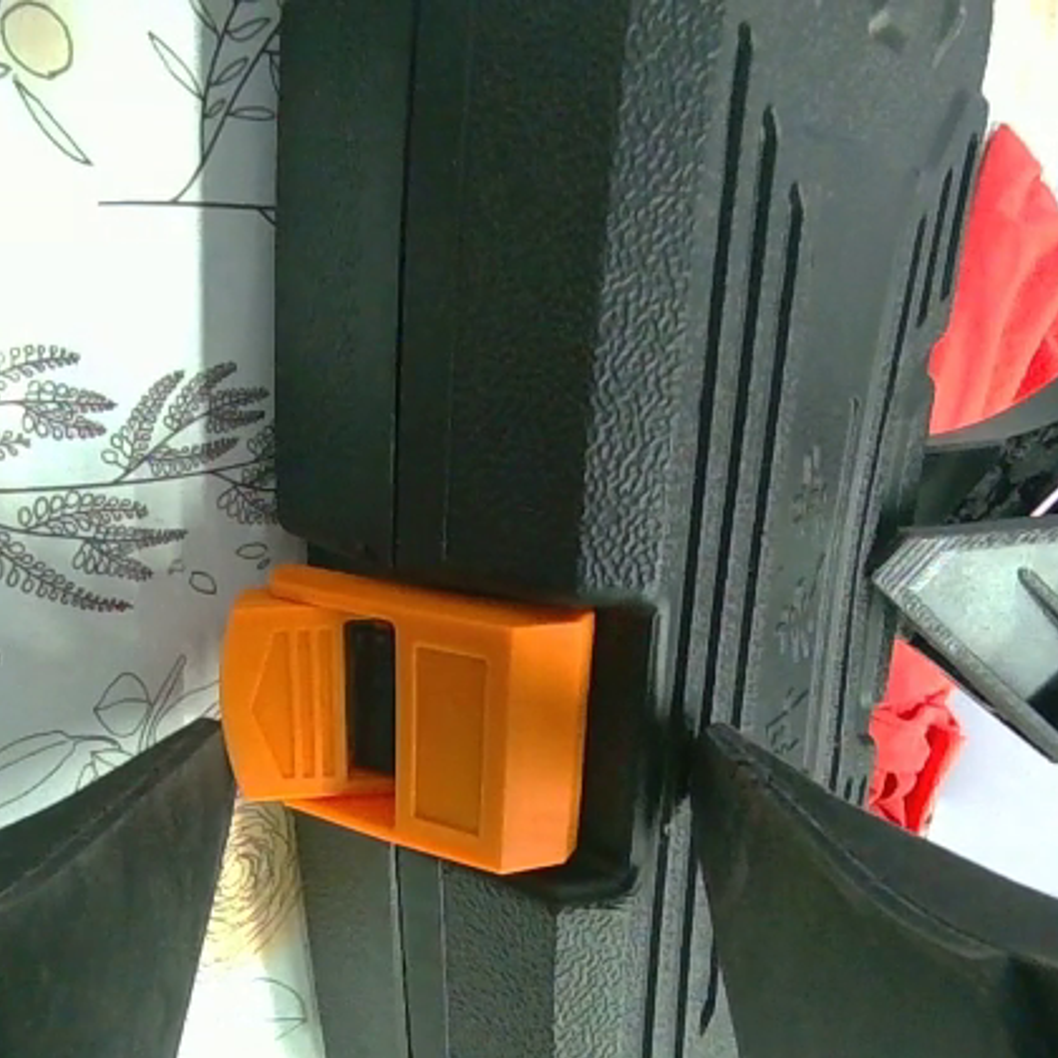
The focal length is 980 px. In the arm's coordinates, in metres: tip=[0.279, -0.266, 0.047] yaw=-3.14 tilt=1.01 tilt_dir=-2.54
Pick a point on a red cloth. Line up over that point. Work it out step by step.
Red cloth: pixel (1034, 308)
Where the gripper would land: (460, 740)
Error right in the picture: about 0.417 m
Error up in the picture: about 0.041 m
Picture right, in the arm's axes = (cos(yaw), sin(yaw)) = (cos(-3.14), sin(-3.14)) = (-1.000, -0.002)
Picture up, in the arm's axes = (-sin(yaw), cos(yaw)) = (0.002, -1.000)
Move = error right * picture right + error up * picture up = 0.417 * (-1.000, -0.002) + 0.041 * (0.002, -1.000) = (-0.417, -0.042) m
Target = tip + move = (0.279, -0.266) + (-0.417, -0.042) = (-0.138, -0.308) m
Length of the move = sqrt((-0.417)^2 + (-0.042)^2) = 0.419 m
Lined up before moving (within 0.02 m)? 0.419 >= 0.02, so no
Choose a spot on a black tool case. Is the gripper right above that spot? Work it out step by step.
Black tool case: pixel (618, 253)
Where the gripper would land: (460, 740)
Error right in the picture: about -0.001 m
Error up in the picture: about 0.070 m
Picture right, in the arm's axes = (cos(yaw), sin(yaw)) = (cos(-3.14), sin(-3.14)) = (-1.000, -0.002)
Picture up, in the arm's axes = (-sin(yaw), cos(yaw)) = (0.002, -1.000)
Move = error right * picture right + error up * picture up = -0.001 * (-1.000, -0.002) + 0.070 * (0.002, -1.000) = (0.001, -0.070) m
Target = tip + move = (0.279, -0.266) + (0.001, -0.070) = (0.280, -0.336) m
Length of the move = sqrt(0.001^2 + (-0.070)^2) = 0.070 m
Lined up (within 0.02 m)? 0.070 >= 0.02, so no
